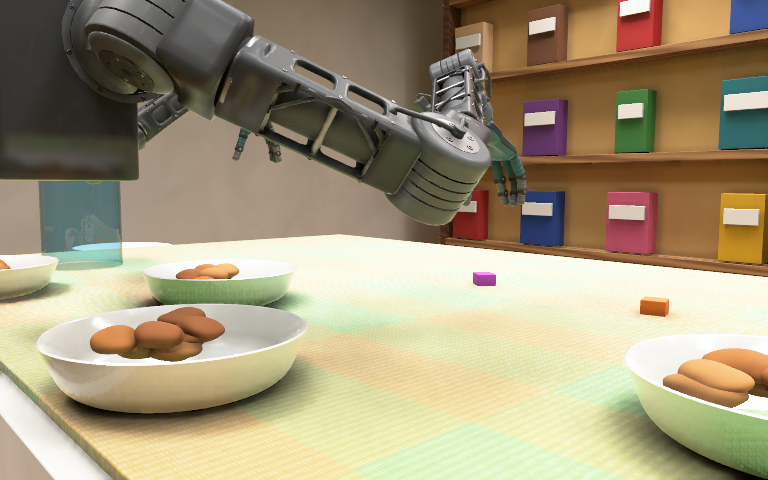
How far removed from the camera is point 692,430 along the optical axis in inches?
17.67

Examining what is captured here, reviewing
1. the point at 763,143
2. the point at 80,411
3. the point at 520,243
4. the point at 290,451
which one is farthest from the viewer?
the point at 520,243

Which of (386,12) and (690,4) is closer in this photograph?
(690,4)

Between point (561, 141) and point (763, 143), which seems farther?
point (561, 141)

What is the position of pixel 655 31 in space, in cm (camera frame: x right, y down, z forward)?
(138.4, -106.2, 317.4)

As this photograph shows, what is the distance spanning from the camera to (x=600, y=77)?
3.48 m

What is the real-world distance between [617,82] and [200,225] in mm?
2463

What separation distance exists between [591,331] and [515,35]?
3.35m

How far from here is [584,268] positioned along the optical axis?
5.072 ft

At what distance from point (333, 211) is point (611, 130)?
5.985 ft

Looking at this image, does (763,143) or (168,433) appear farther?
(763,143)

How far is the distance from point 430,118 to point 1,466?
0.55 meters

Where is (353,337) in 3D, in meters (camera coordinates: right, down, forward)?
(-0.041, 0.131, 0.835)

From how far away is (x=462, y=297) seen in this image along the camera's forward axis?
1.14 metres

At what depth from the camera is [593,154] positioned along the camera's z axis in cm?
353.8

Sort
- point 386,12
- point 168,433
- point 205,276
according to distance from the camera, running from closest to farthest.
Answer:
1. point 168,433
2. point 205,276
3. point 386,12

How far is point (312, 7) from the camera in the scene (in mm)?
3988

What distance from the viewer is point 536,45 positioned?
3.66m

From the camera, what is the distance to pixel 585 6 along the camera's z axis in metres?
3.52

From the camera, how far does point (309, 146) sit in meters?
0.67

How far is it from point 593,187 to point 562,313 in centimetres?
273.7

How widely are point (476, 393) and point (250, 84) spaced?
37.5cm

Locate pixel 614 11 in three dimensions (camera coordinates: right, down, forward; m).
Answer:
(1.258, -1.248, 3.401)
